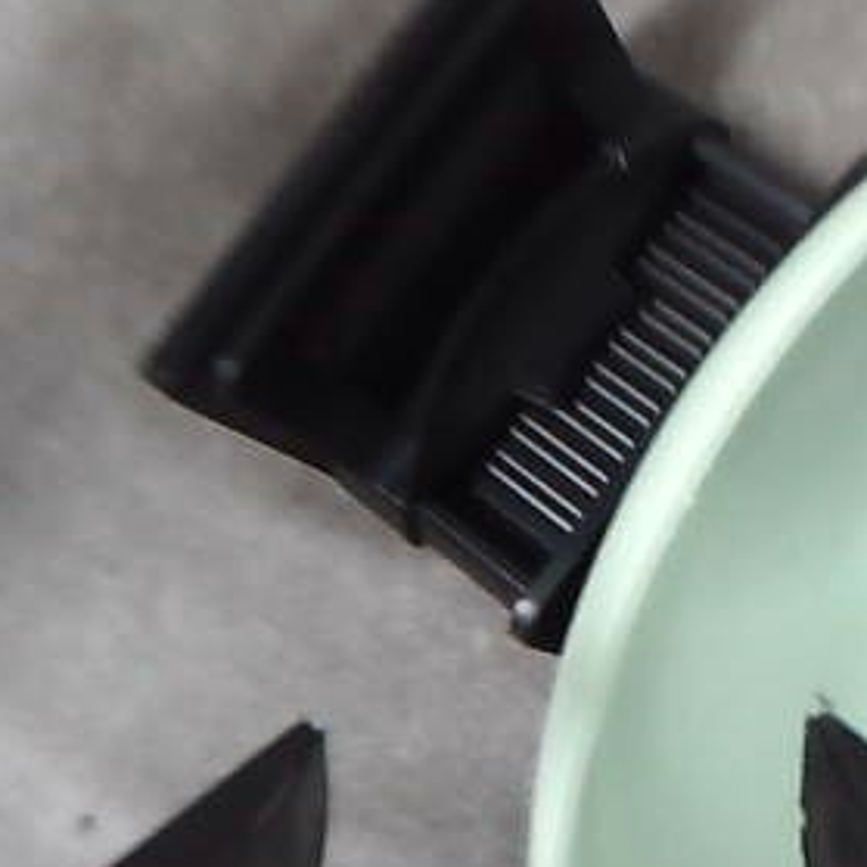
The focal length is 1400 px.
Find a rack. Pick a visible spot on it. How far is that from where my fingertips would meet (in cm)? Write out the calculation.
Where the fingertips would meet: pixel (567, 767), depth ≈ 12.3 cm
Rack: pixel (436, 324), depth ≈ 29.3 cm
Ahead = object depth − fingertip depth = 29.3 − 12.3 = 17.0 cm
Right of the fingertips ≈ -2.6 cm
Down from the fingertips ≈ -5.2 cm
Distance = √(ahead² + right² + down²) = √(17.0² + (-2.6)² + (-5.2)²) = 18.0 cm
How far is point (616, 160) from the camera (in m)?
0.295
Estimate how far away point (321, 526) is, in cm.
32.8
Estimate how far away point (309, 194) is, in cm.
25.4
